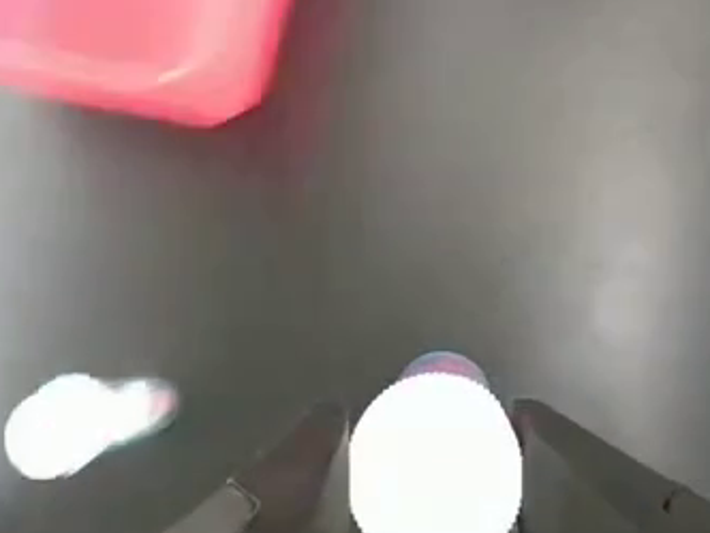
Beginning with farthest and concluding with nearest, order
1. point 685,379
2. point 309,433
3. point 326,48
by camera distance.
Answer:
point 326,48
point 685,379
point 309,433

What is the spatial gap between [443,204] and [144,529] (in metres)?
0.180

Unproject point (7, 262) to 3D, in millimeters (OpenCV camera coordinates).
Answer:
(-151, -2, 304)

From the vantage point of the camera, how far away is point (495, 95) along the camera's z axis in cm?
27.2

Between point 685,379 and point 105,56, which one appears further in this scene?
point 105,56

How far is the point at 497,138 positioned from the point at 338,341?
10.0 centimetres

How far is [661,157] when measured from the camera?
0.845 ft

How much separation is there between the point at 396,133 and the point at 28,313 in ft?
0.573

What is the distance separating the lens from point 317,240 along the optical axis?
0.917ft

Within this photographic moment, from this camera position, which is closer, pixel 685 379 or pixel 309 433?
pixel 309 433

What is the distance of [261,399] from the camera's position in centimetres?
27.8

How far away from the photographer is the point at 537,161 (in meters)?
0.266

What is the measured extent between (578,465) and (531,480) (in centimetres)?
1.5

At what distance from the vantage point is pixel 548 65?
0.883 ft

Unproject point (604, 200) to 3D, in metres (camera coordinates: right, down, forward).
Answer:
(0.094, -0.025, 0.260)

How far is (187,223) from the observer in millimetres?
290

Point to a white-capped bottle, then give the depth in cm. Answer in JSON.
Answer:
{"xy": [433, 474], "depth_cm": 10.0}

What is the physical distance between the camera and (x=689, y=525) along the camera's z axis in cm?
6.4
